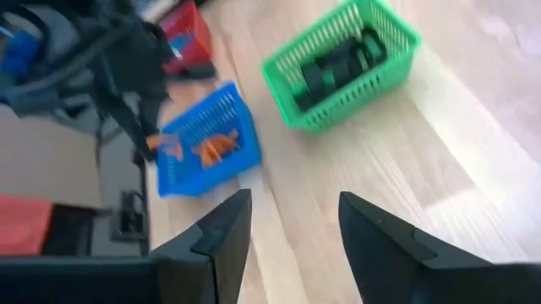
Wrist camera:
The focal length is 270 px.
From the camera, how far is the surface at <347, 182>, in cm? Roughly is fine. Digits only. 30
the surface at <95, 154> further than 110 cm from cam Yes
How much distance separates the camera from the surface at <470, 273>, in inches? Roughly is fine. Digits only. 2
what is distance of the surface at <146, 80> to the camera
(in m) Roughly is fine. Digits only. 0.26
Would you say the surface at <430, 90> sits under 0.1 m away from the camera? No
